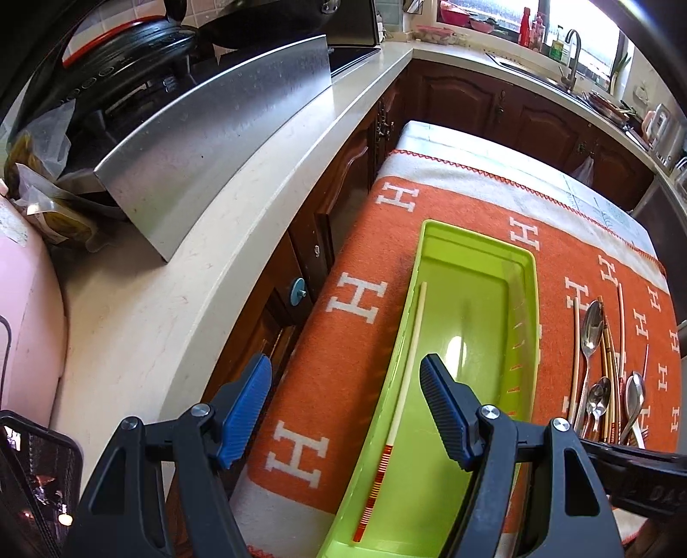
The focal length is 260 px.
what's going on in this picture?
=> a gripper is reaching over a table in a kitchen, where a tray holding one chopstick sits beside a pile of spoons and chopsticks.
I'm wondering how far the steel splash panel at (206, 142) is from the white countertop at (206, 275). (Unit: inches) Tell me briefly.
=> Looks like 4.1 inches.
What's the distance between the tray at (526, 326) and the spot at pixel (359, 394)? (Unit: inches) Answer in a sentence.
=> That's roughly 6.1 inches.
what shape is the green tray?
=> a long rectangle with rounded corners
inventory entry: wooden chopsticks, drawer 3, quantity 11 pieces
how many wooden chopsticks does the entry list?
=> 11 pieces
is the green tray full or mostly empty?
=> it's mostly empty, with just one chopstick in it.
